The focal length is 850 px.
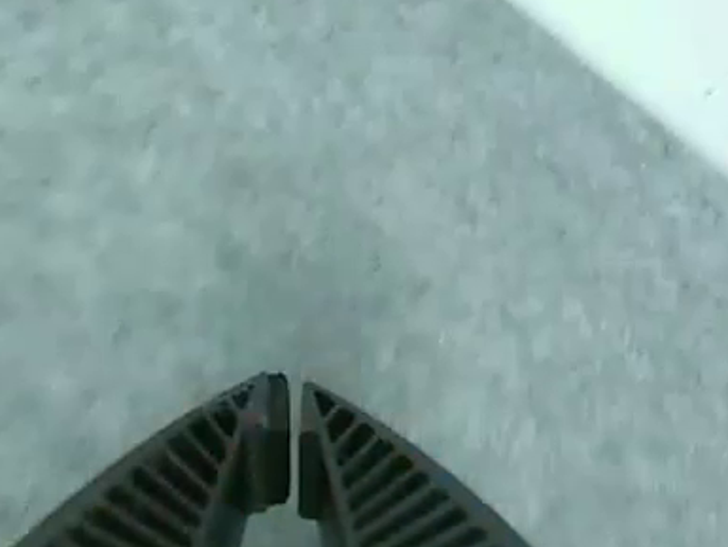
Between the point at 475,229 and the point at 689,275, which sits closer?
the point at 475,229

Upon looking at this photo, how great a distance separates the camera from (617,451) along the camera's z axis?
1.137 ft

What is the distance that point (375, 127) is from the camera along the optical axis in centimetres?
31.3

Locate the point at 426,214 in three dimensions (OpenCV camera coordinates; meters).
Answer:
(0.023, -0.022, 0.318)

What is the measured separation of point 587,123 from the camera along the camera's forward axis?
388 mm

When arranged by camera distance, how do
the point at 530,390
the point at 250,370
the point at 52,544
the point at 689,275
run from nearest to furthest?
the point at 52,544 < the point at 250,370 < the point at 530,390 < the point at 689,275

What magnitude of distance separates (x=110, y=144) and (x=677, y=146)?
29.0 centimetres

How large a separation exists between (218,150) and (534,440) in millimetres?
158

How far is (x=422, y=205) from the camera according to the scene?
31.7cm

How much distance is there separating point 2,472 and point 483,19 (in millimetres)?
259

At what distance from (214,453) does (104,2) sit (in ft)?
0.62

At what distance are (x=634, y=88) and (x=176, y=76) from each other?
23.7 cm

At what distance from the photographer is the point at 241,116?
0.919ft

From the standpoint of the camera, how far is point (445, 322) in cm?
31.1

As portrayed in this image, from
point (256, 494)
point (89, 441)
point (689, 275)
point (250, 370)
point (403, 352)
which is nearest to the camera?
point (256, 494)

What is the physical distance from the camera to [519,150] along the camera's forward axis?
0.36 meters

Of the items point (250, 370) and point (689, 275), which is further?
point (689, 275)

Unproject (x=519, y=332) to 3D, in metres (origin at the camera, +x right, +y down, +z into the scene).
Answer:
(0.060, 0.023, 0.331)

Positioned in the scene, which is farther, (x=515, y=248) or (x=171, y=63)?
(x=515, y=248)

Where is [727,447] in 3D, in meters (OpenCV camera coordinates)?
(0.163, 0.078, 0.389)

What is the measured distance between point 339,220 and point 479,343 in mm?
72

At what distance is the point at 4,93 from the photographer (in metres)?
0.24

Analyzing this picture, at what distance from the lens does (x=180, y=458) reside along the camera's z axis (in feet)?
0.37
